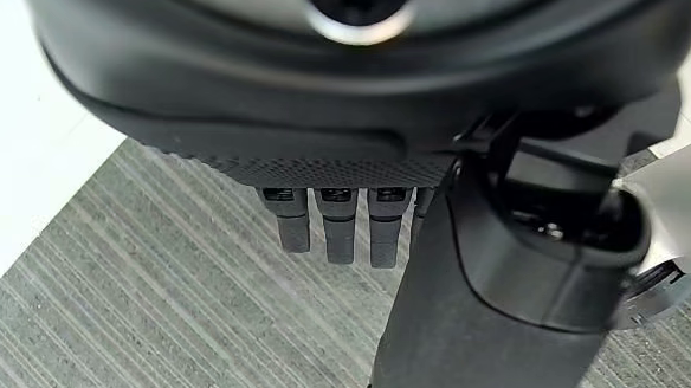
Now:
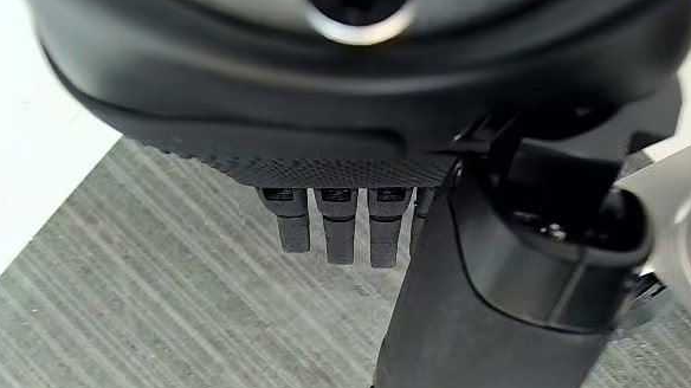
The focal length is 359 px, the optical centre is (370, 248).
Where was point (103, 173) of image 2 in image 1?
[112, 169]
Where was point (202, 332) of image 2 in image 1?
[208, 329]
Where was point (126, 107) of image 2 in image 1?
on the gripper
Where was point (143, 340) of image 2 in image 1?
[149, 336]
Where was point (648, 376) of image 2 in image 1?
[652, 374]
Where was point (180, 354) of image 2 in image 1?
[185, 350]
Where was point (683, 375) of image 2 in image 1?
[686, 373]
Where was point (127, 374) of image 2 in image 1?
[131, 370]
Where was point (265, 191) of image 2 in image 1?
on the gripper
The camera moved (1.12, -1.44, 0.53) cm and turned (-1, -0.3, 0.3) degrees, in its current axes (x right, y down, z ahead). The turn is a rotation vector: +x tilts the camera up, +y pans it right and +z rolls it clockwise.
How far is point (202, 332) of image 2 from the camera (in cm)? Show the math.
Match in image 1: (208, 329)
Lens distortion: small
Corrected for the turn = (208, 329) rotated by (1, 0.3, -0.3) degrees = (211, 323)
Disparity in x = 211 - 202 = 9 px, too small to triangulate
Depth by eye ≈ 55.3 cm
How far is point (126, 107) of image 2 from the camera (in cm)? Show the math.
Match in image 1: it moves with the camera, so can't triangulate
Depth by eye ≈ 6.6 cm
